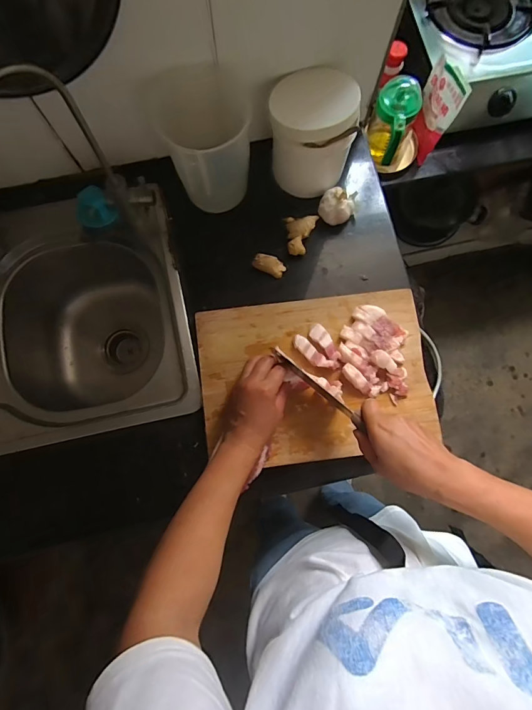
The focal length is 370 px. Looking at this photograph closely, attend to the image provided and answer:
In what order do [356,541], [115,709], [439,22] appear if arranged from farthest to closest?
[439,22]
[356,541]
[115,709]

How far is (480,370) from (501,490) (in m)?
1.180

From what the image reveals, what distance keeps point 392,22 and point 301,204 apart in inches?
9.92

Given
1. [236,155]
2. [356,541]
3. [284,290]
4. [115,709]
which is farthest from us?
[284,290]

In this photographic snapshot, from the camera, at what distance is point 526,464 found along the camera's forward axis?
1.330 meters

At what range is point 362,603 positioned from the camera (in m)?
0.263

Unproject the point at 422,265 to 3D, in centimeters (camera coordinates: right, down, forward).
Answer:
(56.7, -32.6, 133.2)

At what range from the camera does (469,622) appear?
246mm

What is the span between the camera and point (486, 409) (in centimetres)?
135.0

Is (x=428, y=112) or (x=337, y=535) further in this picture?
(x=428, y=112)

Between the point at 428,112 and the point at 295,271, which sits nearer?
the point at 295,271

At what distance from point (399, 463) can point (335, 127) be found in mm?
437

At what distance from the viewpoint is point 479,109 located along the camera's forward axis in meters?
0.765

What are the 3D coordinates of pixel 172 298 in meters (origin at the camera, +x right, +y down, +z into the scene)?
(-0.149, -0.089, 0.582)

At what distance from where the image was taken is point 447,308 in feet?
4.505

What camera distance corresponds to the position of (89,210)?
0.547 meters

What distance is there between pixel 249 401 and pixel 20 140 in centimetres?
49.4

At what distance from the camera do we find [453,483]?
367mm

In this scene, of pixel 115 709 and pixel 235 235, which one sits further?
pixel 235 235

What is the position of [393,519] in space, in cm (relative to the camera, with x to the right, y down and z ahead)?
(17.5, 22.4, 50.0)

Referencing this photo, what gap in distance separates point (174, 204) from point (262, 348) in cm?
29.0

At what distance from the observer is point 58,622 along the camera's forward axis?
1.201 metres

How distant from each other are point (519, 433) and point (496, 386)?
7.31 inches
